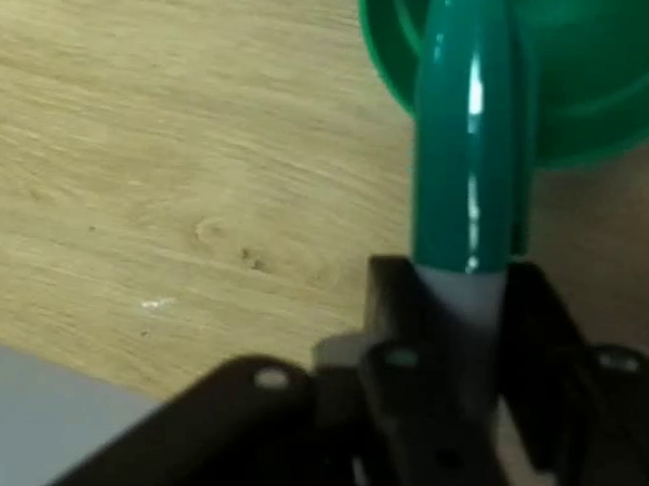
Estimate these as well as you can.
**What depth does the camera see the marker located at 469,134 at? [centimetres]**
Roughly 15.3 cm

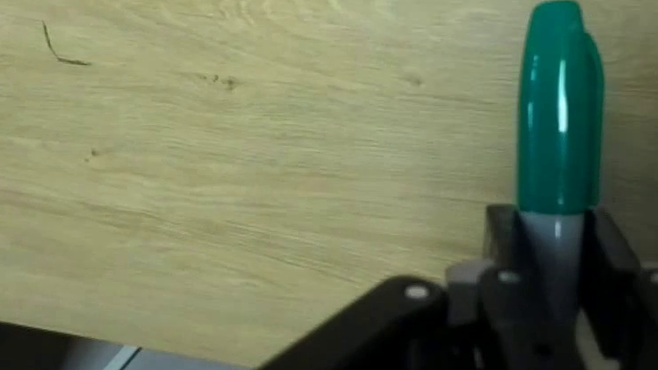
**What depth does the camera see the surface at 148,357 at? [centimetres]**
Roughly 112.5 cm

